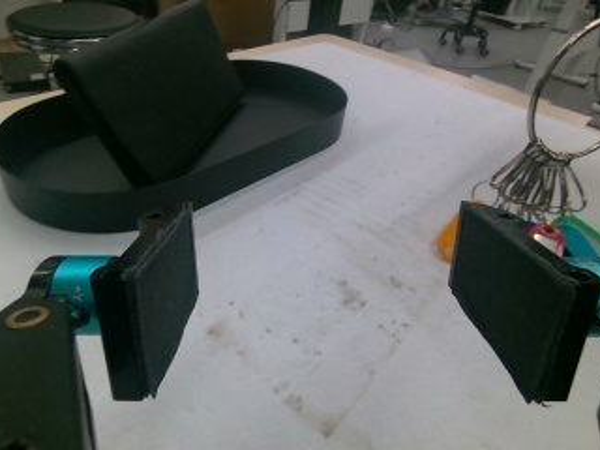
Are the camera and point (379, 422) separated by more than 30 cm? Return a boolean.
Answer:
False
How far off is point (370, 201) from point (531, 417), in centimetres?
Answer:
~16.6 cm.
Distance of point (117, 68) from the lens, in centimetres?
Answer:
~25.5 cm.
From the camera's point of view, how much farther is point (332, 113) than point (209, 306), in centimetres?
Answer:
~18.9 cm.
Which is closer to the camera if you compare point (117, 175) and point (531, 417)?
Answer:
Point (531, 417).
